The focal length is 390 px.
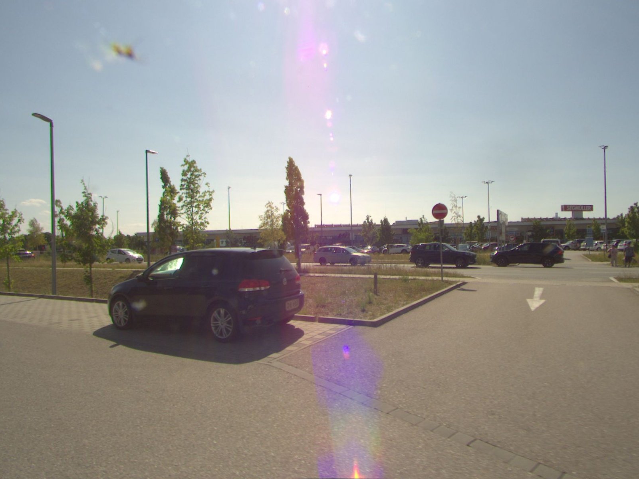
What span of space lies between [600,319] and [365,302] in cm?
476

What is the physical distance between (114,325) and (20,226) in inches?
792

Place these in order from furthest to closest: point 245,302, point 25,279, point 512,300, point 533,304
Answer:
point 25,279 > point 512,300 > point 533,304 > point 245,302

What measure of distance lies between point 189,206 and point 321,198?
29.3 metres

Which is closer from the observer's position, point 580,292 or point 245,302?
point 245,302

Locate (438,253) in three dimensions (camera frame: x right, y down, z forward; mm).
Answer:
(7994, 921, 26055)

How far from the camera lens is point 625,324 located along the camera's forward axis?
6.94m

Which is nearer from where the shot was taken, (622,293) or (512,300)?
(512,300)

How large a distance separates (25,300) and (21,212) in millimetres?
14541

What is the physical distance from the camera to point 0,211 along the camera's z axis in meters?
22.9

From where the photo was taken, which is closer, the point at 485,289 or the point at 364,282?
the point at 485,289

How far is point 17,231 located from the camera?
75.9 feet

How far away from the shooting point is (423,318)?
26.0 feet

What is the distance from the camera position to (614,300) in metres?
9.80

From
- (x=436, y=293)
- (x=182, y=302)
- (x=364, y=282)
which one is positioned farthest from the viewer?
(x=364, y=282)

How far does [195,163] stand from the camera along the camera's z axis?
16.7 metres

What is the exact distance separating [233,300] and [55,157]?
11800 millimetres

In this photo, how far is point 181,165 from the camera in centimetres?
1602

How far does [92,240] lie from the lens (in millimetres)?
19773

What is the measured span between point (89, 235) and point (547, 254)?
26.9 metres

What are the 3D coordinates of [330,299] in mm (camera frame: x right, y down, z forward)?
(305, 1592, 10831)

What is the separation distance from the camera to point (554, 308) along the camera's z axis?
8.84 m

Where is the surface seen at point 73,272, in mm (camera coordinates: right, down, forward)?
(-16122, 2122, 26400)
